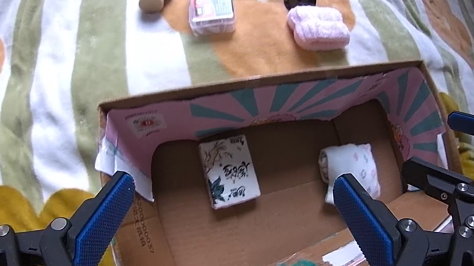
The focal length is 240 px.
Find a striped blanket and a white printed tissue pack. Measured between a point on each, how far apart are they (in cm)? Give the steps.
Striped blanket: at (42, 45), depth ≈ 24.2 cm
White printed tissue pack: at (229, 176), depth ≈ 22.5 cm
Gap in the image plane ≈ 30.6 cm
Depth gap = 24.2 − 22.5 = 1.7 cm
Straight-line distance = √(gap in the image plane² + depth gap²) = √(30.6² + 1.7²) = 30.6 cm
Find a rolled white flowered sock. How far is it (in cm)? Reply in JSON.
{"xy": [350, 166], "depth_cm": 23.3}
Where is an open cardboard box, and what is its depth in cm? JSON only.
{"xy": [164, 260], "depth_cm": 18.8}
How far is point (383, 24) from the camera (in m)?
0.315
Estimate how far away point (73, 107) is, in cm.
23.1
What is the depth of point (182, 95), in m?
0.164
